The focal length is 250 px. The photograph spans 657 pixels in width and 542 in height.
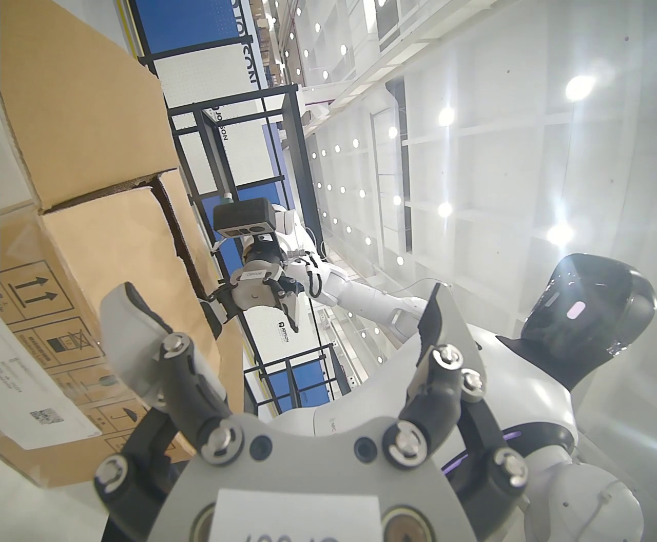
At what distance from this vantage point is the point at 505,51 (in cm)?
332.1

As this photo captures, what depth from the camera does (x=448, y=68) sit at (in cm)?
408.2

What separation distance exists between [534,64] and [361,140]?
381.7cm

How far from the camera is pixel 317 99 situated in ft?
19.880

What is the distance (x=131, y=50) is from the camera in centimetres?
200.8

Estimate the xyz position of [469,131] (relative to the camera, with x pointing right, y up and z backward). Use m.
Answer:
(2.729, 2.525, -4.157)

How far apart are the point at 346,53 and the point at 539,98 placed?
13.867 feet

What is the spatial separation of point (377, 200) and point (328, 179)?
1.886m

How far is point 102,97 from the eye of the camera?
0.173 metres

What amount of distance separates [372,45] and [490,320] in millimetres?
6055

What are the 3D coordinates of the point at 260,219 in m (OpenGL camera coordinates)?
(-0.059, 0.061, -0.270)

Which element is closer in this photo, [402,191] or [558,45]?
[558,45]

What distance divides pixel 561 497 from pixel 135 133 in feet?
2.096

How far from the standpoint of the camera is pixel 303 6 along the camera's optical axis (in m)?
5.430

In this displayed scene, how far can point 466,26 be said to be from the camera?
11.823 feet

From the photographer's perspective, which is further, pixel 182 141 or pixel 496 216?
pixel 496 216

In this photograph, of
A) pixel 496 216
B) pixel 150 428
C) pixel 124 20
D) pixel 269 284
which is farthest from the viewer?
pixel 496 216

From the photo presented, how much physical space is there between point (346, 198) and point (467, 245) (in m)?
3.789

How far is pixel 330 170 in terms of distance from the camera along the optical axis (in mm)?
7505

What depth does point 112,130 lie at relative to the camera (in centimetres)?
18.8

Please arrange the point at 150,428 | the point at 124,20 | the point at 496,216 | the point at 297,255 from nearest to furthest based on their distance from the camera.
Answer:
the point at 150,428 < the point at 297,255 < the point at 124,20 < the point at 496,216

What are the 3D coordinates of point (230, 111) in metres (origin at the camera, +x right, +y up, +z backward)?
(-0.855, 1.682, -2.461)
